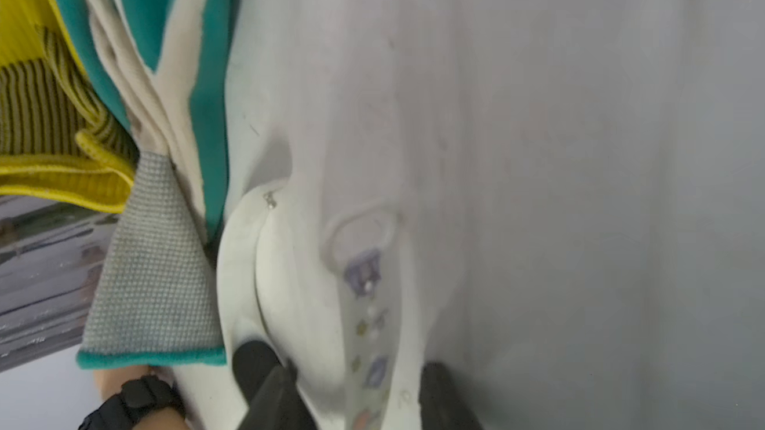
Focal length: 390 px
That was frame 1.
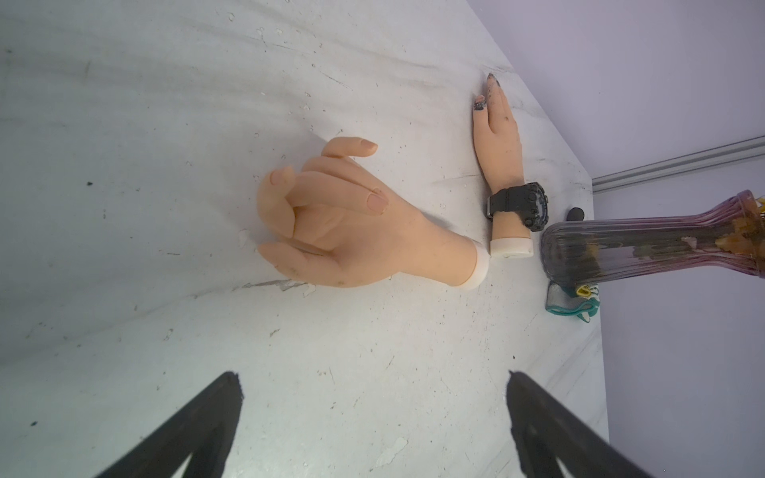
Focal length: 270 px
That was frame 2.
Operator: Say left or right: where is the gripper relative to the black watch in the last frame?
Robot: Left.
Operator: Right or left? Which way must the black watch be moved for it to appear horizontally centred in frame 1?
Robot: Right.
